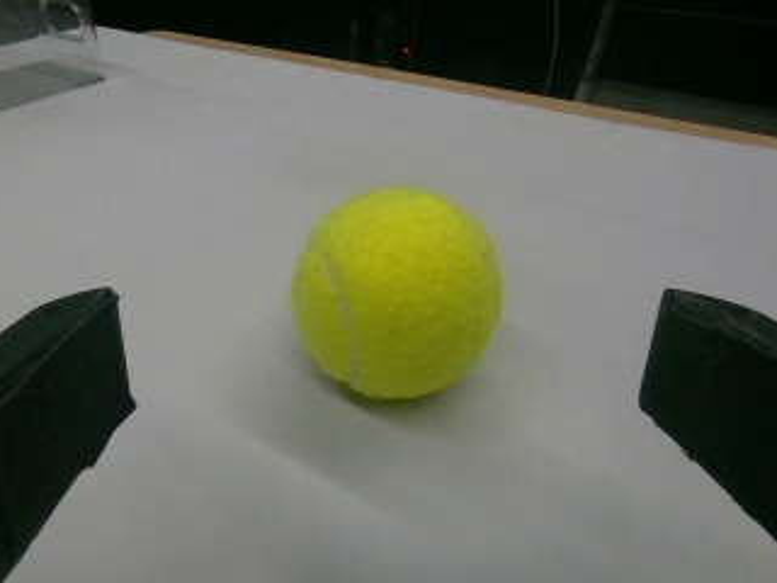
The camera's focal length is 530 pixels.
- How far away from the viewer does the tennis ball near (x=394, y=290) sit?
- 138 mm
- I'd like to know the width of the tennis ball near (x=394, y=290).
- 61 mm
